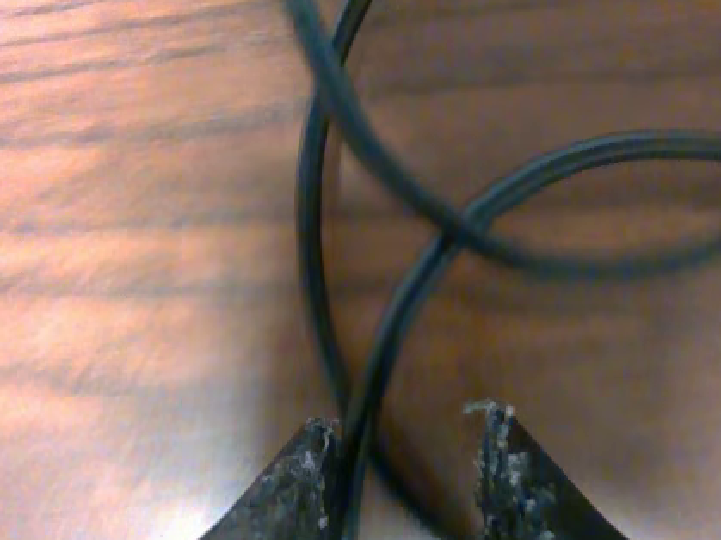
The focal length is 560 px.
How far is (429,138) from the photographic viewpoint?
0.11m

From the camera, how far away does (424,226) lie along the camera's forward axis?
0.11m

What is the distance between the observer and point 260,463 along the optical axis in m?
0.11

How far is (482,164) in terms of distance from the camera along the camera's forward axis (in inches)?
4.27

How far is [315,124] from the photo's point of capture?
113 mm

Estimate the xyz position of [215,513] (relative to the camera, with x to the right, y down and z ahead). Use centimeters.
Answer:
(-2.8, 4.8, 11.2)

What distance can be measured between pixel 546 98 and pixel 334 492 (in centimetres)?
8.7

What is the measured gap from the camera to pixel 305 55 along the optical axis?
114 mm

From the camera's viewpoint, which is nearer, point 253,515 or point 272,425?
point 253,515

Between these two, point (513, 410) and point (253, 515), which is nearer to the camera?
point (253, 515)

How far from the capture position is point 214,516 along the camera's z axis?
0.11m

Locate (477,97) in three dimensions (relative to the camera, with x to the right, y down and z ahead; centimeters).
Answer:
(2.3, -3.4, 10.9)

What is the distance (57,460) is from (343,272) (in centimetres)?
6.9

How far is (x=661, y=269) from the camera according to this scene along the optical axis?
0.10 m

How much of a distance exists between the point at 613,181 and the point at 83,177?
10.7cm

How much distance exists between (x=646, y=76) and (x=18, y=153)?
0.425 ft

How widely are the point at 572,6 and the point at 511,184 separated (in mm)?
38

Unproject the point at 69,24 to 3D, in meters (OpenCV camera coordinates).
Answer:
(-0.061, -0.052, 0.121)

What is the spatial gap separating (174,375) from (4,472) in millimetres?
41

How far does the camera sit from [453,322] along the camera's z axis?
0.11 m
